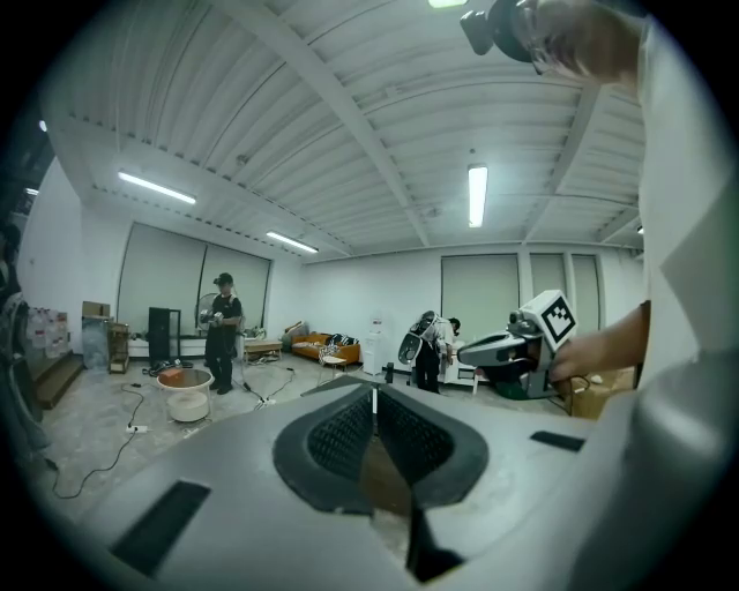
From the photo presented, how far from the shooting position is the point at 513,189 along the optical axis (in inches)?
67.37

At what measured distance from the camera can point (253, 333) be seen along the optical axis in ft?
12.723

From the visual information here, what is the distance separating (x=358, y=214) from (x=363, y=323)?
8.364 ft

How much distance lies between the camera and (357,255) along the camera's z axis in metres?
4.344

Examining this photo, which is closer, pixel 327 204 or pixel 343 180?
pixel 343 180

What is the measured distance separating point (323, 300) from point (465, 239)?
12.771 feet

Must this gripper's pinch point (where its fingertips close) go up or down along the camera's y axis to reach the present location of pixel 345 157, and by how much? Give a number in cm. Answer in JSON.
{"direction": "up", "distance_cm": 161.1}

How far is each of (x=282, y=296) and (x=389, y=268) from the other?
10.461ft

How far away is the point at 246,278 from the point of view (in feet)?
13.002

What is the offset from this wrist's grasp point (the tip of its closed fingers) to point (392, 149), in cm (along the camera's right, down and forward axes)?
(17.5, -160.9, 137.0)

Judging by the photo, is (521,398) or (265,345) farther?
(265,345)

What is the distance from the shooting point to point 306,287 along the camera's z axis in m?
5.185

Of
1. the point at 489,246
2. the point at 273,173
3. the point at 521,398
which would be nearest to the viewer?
the point at 273,173

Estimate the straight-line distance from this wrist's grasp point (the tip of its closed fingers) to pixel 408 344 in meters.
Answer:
2.473

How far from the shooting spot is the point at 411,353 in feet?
7.617

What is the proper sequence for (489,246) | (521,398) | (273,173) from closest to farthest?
(273,173) < (521,398) < (489,246)

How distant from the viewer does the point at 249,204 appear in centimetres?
209.5

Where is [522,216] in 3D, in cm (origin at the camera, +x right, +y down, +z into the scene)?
(244.2, -136.1, 219.9)

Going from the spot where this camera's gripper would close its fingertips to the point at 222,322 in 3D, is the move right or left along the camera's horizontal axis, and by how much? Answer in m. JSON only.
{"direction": "left", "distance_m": 1.930}

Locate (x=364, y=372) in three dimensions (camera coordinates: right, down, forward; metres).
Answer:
(-0.224, 1.646, 3.705)

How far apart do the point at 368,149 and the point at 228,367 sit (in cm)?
324.5

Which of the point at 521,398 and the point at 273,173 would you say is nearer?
the point at 273,173

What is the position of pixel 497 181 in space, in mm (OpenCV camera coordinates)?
(1532, -1464, 1664)

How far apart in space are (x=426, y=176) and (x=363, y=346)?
3712mm

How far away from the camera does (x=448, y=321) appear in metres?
2.577

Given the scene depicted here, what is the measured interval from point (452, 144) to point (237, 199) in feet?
9.134

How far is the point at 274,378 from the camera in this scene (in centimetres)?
276.3
